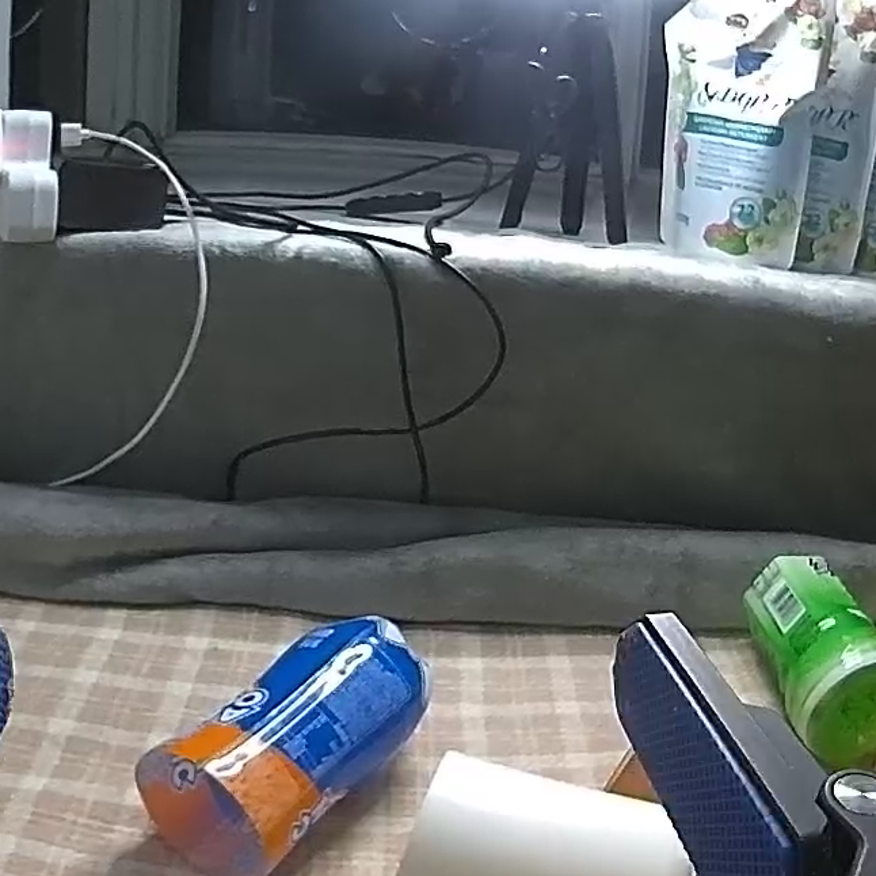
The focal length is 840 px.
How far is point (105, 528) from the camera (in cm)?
44.7
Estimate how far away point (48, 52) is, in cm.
102.0
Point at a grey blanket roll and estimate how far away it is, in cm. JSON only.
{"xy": [326, 559], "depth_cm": 44.9}
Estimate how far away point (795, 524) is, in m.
0.464
